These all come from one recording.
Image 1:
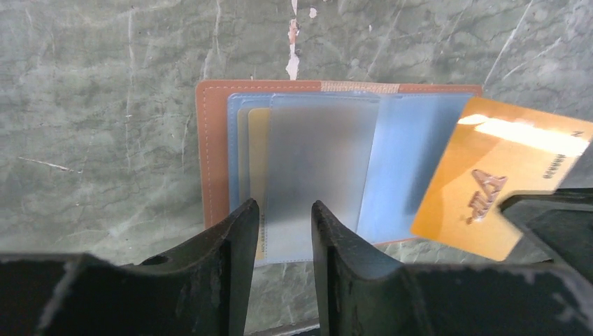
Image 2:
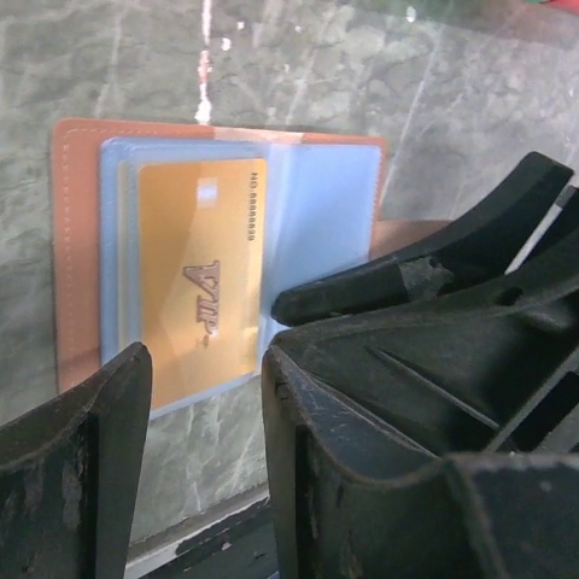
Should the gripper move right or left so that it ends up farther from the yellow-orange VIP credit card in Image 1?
Left
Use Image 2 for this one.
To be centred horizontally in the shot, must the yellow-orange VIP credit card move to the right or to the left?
Right
